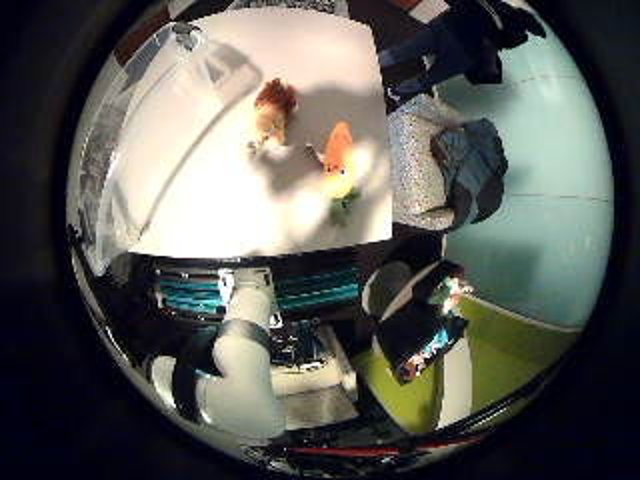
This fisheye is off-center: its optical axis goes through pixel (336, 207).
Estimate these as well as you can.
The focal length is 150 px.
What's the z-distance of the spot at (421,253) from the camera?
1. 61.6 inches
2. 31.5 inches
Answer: 1. 61.6 inches
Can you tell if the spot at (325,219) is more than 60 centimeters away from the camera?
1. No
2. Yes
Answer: 1. No
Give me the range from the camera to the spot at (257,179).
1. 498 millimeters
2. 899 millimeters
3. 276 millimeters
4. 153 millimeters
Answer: 3. 276 millimeters
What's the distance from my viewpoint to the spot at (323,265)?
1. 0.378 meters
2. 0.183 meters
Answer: 1. 0.378 meters
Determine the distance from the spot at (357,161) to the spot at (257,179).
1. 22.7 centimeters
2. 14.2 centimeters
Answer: 1. 22.7 centimeters
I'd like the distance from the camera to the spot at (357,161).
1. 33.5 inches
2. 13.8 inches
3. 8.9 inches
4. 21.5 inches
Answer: 2. 13.8 inches
